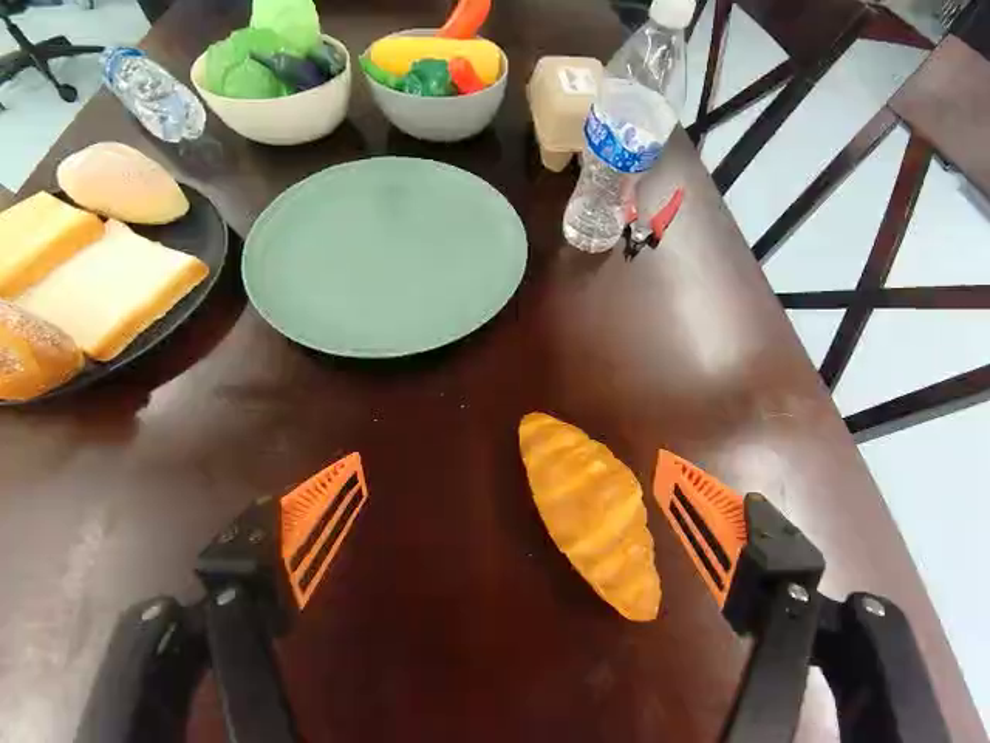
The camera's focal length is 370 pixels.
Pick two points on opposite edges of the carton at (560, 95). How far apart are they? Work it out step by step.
Actual size ~ 13.7 cm
Edges: (543, 163), (570, 56)
Apparent size = sqrt((570 - 543)**2 + (163 - 56)**2) = 110 px
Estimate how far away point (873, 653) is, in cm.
8.7
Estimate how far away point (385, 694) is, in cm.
20.7
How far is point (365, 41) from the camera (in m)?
0.568
